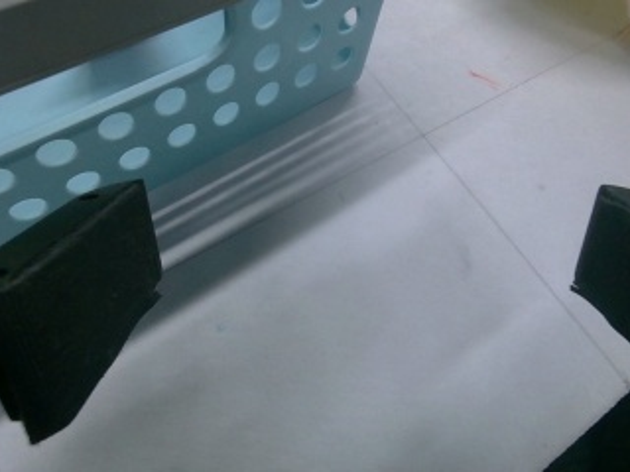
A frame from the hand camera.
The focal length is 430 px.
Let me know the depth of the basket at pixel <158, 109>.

11.3 cm.

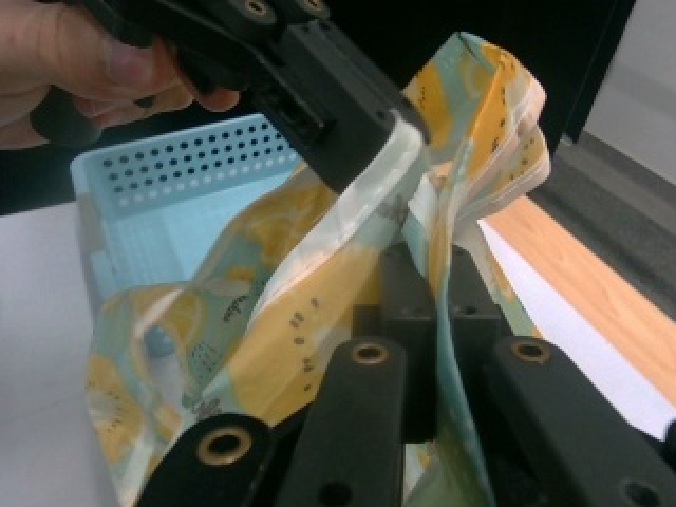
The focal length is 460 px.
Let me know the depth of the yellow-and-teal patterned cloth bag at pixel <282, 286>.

10.1 cm.

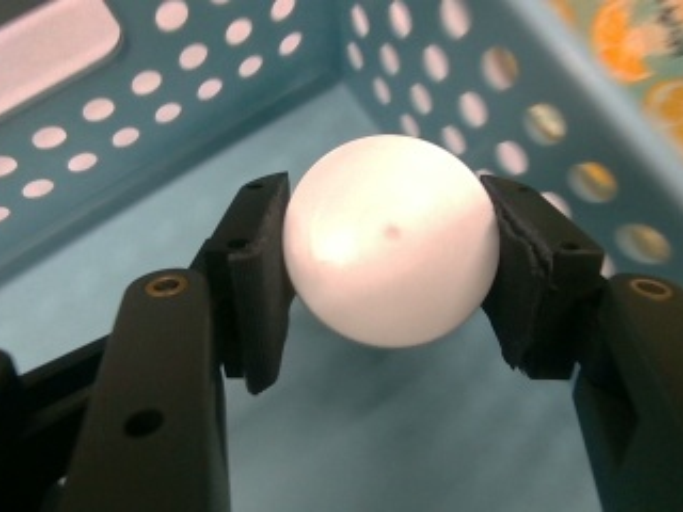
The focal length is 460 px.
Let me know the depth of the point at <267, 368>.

8.3 cm.

